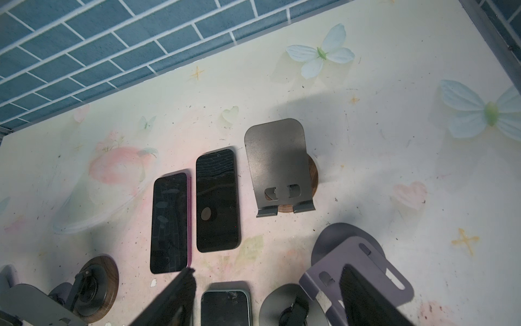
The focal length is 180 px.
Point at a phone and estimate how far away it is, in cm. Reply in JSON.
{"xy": [216, 179], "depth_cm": 30.3}
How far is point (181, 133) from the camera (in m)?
0.360
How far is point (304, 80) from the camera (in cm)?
31.9
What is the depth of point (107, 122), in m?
0.430
